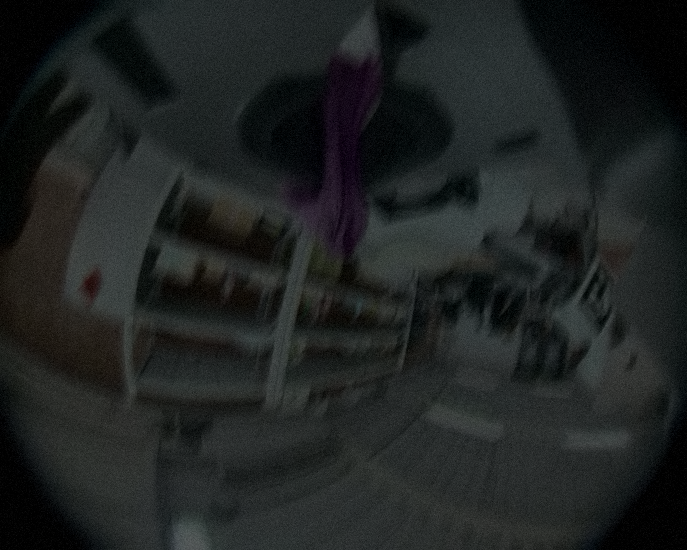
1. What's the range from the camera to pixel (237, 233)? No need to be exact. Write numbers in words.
Four feet
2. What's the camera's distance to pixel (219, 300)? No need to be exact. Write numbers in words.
Four feet
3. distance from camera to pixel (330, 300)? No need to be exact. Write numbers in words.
Five feet
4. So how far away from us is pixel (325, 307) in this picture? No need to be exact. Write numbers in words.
Five feet
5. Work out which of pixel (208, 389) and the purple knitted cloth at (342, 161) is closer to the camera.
The purple knitted cloth at (342, 161)
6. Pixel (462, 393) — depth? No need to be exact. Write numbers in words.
Ten feet
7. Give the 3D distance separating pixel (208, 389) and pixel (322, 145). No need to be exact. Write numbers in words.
Four feet
